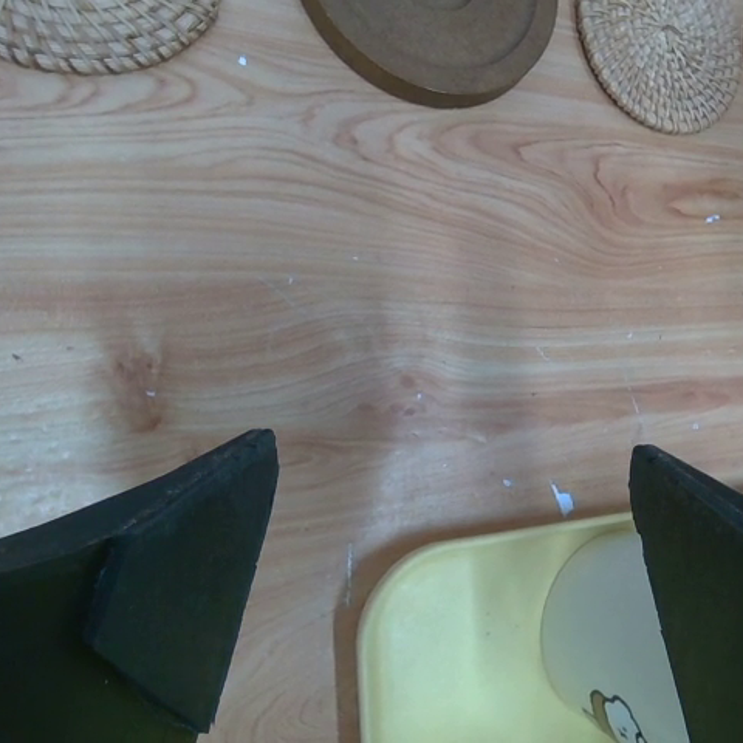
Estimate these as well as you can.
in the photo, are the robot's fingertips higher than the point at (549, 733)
Yep.
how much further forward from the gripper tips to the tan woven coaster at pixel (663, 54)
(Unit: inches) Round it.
In the gripper's forward direction, the gap from the tips to the tan woven coaster at pixel (663, 54) measures 9 in.
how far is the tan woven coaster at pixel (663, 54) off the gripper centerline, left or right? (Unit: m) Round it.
Relative to the jaws, the side-to-side position of the tan woven coaster at pixel (663, 54) is 0.09 m to the right.
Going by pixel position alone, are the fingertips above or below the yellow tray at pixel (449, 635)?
In the image, the fingertips are above the yellow tray at pixel (449, 635).
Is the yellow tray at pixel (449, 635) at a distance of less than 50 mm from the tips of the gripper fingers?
Nope.
